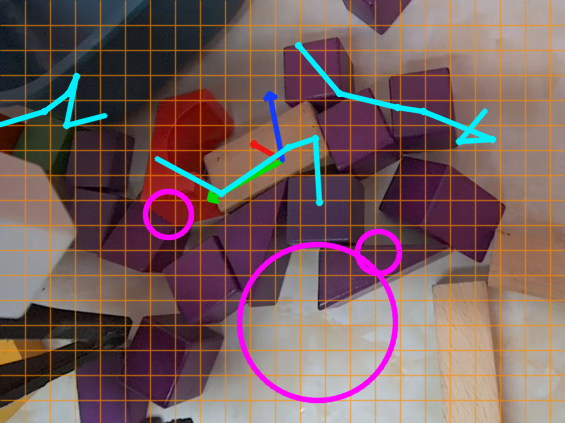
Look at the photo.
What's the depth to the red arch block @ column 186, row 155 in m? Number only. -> 0.259
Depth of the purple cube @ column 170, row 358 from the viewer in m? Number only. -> 0.232
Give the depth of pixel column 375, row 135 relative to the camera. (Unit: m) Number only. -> 0.210
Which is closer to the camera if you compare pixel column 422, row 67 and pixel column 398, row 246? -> pixel column 398, row 246
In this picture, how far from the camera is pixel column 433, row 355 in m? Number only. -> 0.211
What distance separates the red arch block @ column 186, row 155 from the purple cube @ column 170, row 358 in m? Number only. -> 0.094
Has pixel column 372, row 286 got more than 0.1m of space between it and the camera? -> Yes.
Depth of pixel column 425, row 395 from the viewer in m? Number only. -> 0.210
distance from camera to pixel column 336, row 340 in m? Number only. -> 0.231
